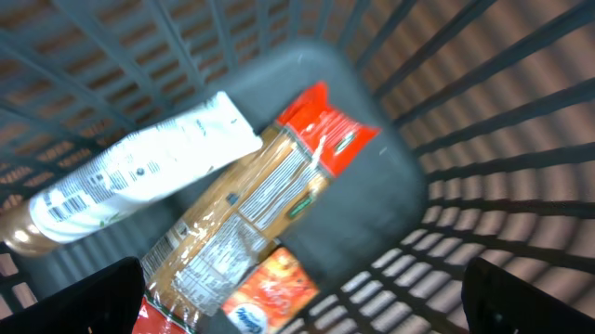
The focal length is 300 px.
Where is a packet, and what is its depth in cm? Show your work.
Location: (270, 186)
Edge pixels: (160, 305), (339, 111)
Apparent size = √((339 − 160)² + (305 − 111)²) = 264 px
Real size ≈ 22.7 cm
Depth = focal length × real size ÷ apparent size = 300 × 22.7 ÷ 264 = 25.8 cm
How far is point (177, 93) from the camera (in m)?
0.264
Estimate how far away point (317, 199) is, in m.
0.307
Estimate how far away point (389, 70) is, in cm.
26.8
